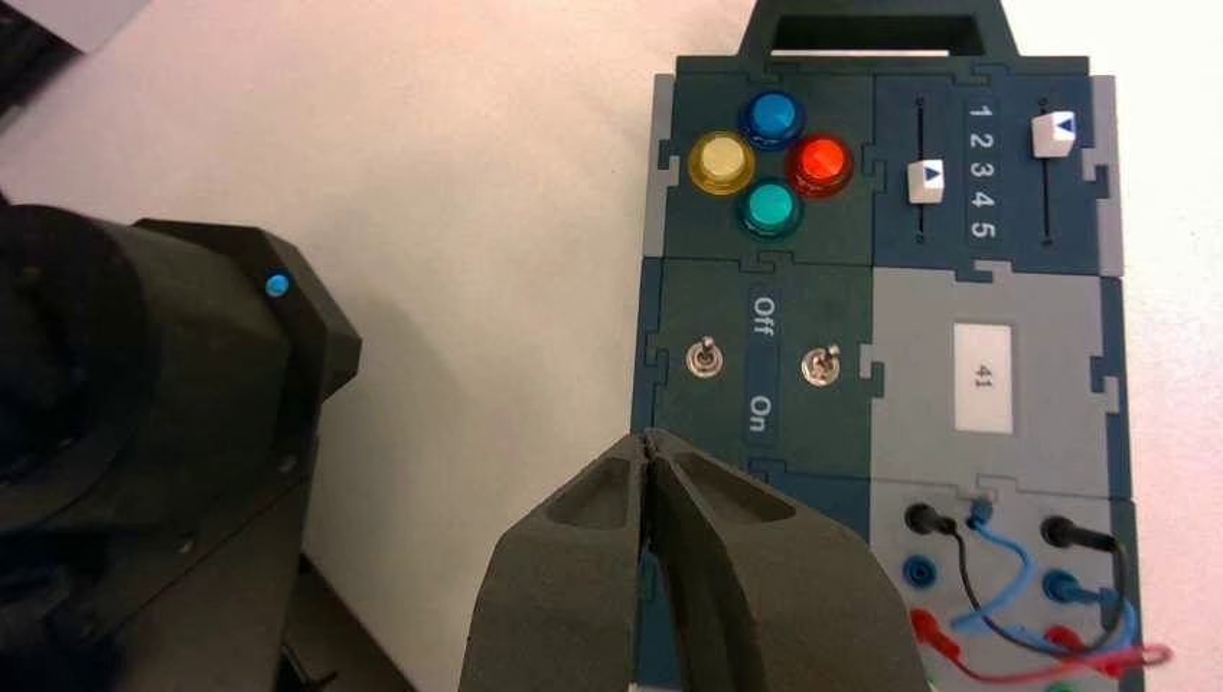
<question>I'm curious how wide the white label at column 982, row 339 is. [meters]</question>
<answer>The white label at column 982, row 339: about 0.025 m.</answer>
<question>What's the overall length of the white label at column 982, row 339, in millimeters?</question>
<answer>Estimated 49 mm.</answer>
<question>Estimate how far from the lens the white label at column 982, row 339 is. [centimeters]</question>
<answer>The white label at column 982, row 339 sits about 28.0 cm away.</answer>
